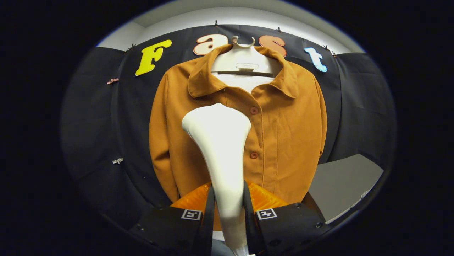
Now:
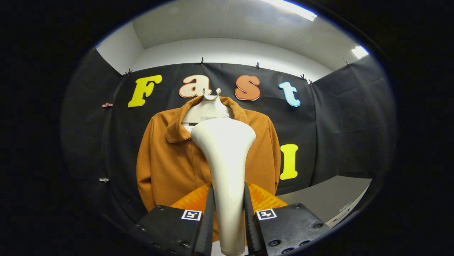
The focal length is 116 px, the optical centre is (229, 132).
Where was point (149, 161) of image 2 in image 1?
[165, 128]
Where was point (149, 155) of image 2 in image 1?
[165, 120]
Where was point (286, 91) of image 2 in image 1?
[312, 56]
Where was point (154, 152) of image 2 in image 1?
[171, 114]
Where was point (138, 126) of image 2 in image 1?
[149, 93]
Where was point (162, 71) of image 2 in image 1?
[171, 37]
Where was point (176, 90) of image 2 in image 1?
[190, 50]
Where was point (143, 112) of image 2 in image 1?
[153, 77]
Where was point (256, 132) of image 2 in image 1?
[304, 88]
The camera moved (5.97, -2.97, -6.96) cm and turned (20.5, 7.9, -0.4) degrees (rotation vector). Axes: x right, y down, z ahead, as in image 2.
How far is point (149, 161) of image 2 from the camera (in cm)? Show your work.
Same point in image 1: (165, 128)
Lens distortion: too large to triangulate
Depth by eye: about 24.4 cm
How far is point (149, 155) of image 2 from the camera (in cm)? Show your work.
Same point in image 1: (165, 120)
Lens distortion: too large to triangulate
Depth by eye: about 24.9 cm
